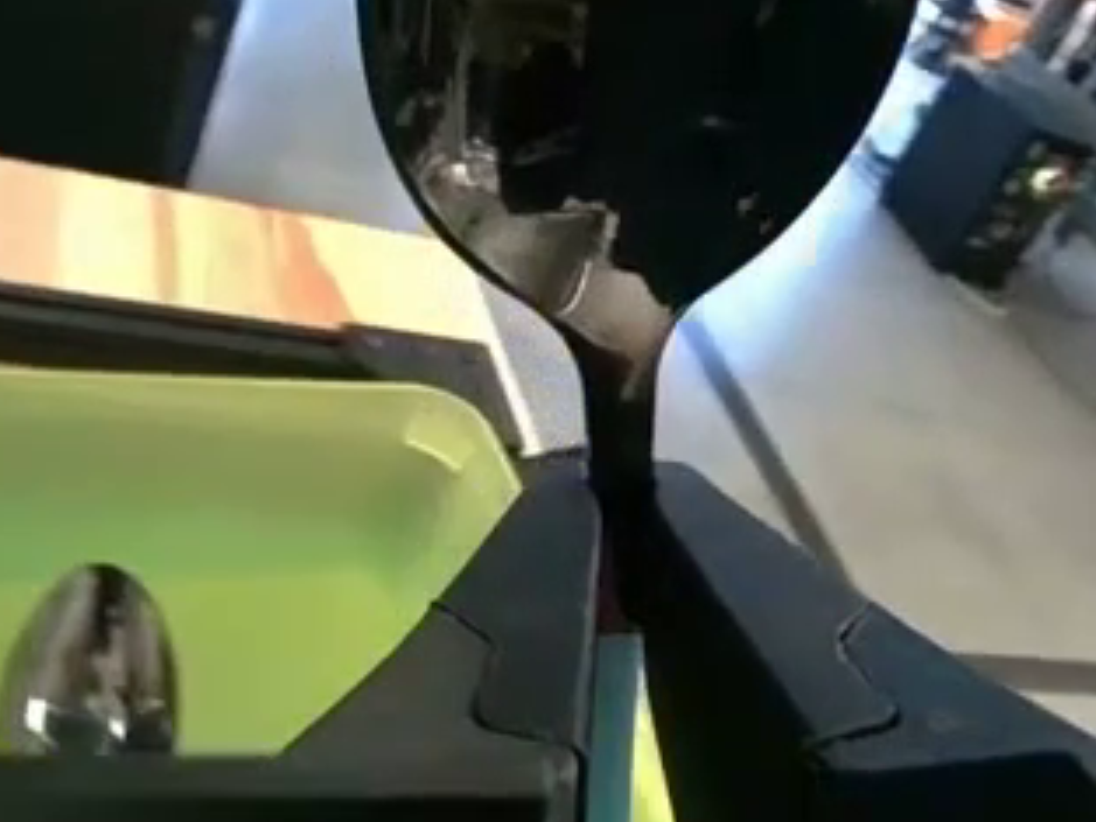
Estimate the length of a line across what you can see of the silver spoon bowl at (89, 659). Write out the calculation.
True span ≈ 3.8 cm
Edges: (8, 659), (173, 659)
Span in pixels = 173 - 8 = 165 px
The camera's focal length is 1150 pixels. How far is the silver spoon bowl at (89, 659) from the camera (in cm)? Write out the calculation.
Depth = focal length × true span / span in pixels = 1150 × 3.8 / 165 = 26.5 cm
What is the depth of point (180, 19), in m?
1.31
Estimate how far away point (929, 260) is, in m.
3.19
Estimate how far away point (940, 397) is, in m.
2.57
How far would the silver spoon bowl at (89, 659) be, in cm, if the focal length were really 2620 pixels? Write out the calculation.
Depth = focal length × true span / span in pixels = 2620 × 3.8 / 165 = 60.3 cm
